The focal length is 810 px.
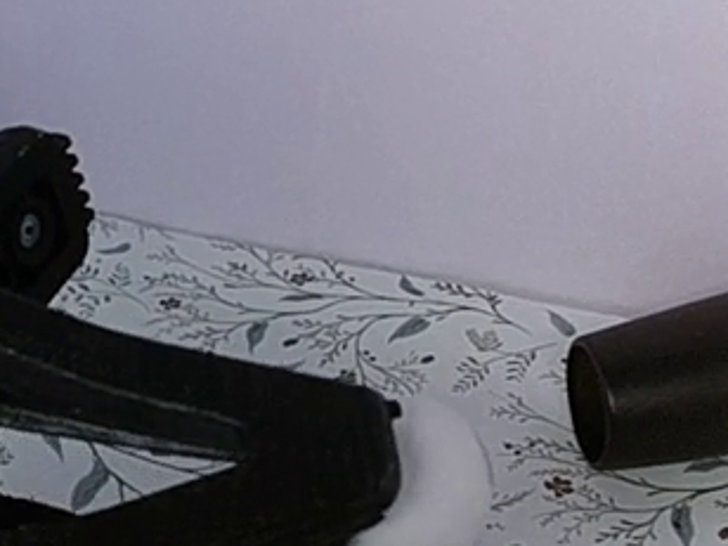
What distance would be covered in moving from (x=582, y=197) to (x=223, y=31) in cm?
26.1

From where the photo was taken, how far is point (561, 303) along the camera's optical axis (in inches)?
21.23

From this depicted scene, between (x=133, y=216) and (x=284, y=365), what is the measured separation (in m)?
0.23

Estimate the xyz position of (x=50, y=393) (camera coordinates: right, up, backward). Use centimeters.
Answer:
(-3.4, -1.4, -8.3)

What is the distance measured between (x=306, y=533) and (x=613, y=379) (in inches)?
13.03

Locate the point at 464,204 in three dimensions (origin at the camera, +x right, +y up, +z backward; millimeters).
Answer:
(66, 45, -528)

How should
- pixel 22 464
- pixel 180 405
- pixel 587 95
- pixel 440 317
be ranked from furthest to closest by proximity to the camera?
1. pixel 440 317
2. pixel 587 95
3. pixel 22 464
4. pixel 180 405

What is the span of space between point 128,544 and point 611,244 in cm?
47.5

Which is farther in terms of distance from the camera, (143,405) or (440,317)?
(440,317)

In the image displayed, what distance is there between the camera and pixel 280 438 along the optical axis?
79 millimetres

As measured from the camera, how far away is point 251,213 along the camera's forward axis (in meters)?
0.59

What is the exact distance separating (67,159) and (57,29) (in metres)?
0.46

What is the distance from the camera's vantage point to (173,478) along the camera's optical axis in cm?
41.2

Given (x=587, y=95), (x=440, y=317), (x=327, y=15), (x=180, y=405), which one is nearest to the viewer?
(x=180, y=405)

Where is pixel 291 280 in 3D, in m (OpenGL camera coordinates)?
(-0.051, -0.005, -0.567)

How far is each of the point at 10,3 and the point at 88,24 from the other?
0.262 feet

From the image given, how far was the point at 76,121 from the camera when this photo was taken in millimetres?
607

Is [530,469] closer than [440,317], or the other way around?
[530,469]

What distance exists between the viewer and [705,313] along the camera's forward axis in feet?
1.30

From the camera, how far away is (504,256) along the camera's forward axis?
538 millimetres

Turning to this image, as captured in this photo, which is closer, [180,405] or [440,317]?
[180,405]

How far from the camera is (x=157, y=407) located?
0.08 metres

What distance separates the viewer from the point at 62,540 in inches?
2.56
